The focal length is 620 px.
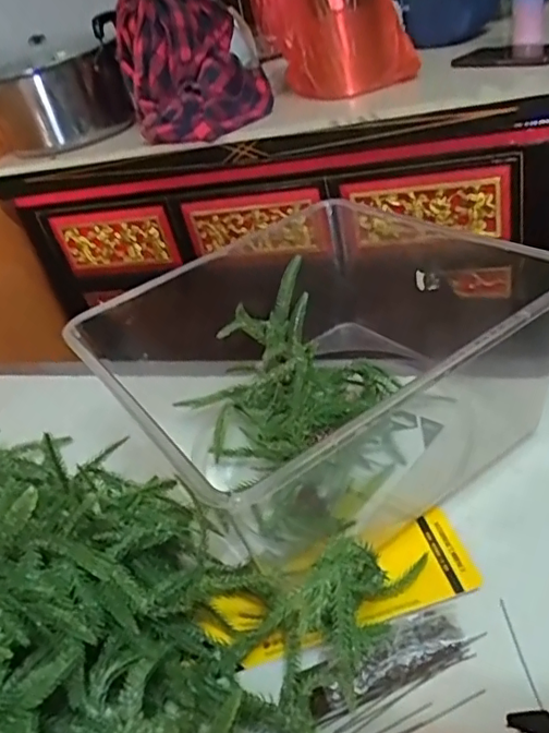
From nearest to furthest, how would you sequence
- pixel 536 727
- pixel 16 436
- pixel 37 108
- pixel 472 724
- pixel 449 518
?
pixel 536 727
pixel 472 724
pixel 449 518
pixel 16 436
pixel 37 108

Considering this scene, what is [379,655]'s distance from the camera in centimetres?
36.1

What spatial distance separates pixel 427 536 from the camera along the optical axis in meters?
0.43

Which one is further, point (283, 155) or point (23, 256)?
point (23, 256)

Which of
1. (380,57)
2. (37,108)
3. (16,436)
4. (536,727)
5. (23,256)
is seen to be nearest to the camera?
(536,727)

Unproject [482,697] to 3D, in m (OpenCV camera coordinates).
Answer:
(0.118, 0.188, 0.340)

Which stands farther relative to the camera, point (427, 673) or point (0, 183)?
point (0, 183)

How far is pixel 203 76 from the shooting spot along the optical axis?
1.05 metres

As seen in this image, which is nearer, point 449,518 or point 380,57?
point 449,518

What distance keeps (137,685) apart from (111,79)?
40.00 inches

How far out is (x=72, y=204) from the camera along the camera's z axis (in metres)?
1.14

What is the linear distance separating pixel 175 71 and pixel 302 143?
262mm

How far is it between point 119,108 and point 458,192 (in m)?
0.61

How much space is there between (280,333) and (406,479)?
0.648 ft

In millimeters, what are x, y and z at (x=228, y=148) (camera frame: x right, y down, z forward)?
(-71, -336, 971)

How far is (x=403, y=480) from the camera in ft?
1.55

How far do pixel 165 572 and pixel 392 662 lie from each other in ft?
0.54

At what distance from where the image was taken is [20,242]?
119.1cm

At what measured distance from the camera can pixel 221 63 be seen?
100.7 cm

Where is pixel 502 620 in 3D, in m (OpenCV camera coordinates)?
(0.141, 0.157, 0.372)

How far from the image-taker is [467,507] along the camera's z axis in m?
0.45

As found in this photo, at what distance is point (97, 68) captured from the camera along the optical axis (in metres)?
1.04

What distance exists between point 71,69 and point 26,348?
0.50 metres
